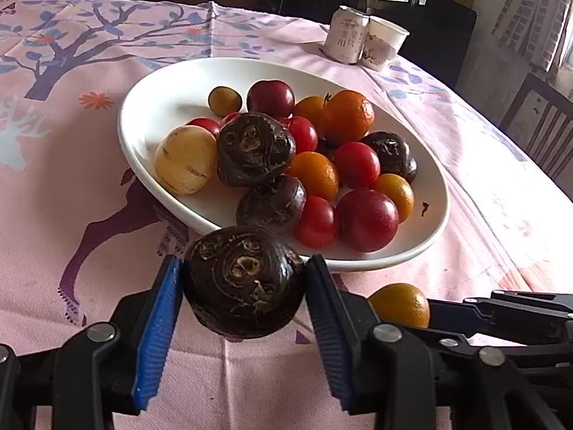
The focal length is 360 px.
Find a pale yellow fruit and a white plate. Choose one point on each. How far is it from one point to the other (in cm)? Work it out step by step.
Pale yellow fruit: at (185, 160), depth ≈ 19.8 cm
White plate: at (154, 95), depth ≈ 27.8 cm
Difference across the image ≈ 6.8 cm
Depth difference = 27.8 − 19.8 = 8.0 cm
Straight-line distance = √(difference across the image² + depth difference²) = √(6.8² + 8.0²) = 10.5 cm
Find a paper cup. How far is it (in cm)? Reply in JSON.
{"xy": [383, 43], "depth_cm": 55.1}
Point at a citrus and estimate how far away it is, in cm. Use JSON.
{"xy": [402, 305], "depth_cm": 15.2}
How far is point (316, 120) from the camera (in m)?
0.285
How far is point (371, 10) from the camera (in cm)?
124.0
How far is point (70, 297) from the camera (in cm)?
15.7
